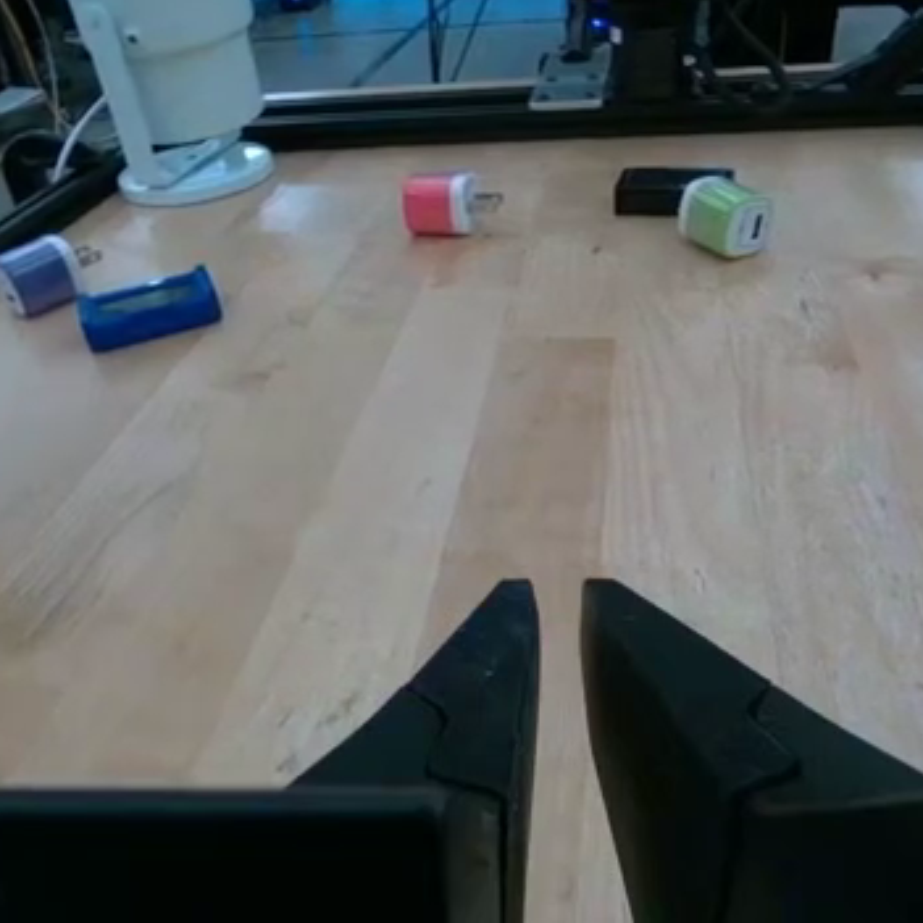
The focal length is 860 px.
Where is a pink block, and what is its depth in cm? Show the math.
Location: (443, 206)
Edges: (401, 203), (472, 203)
Apparent span = 472 − 401 = 71 px
True span ≈ 3.9 cm
Depth = focal length × true span / apparent span = 860 × 3.9 / 71 = 47.2 cm
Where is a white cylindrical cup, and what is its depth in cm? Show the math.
Location: (172, 74)
Edges: (100, 94), (257, 73)
Apparent span = √((257 − 100)² + (94 − 73)²) = 158 px
True span ≈ 9.7 cm
Depth = focal length × true span / apparent span = 860 × 9.7 / 158 = 52.8 cm
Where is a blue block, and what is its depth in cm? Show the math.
Location: (151, 308)
Edges: (83, 325), (216, 294)
Apparent span = √((216 − 83)² + (325 − 294)²) = 137 px
True span ≈ 6.0 cm
Depth = focal length × true span / apparent span = 860 × 6.0 / 137 = 37.7 cm
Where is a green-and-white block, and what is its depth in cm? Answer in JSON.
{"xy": [724, 219], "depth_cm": 39.7}
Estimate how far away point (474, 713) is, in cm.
6.9
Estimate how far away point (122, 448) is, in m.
0.325
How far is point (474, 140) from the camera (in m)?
0.594
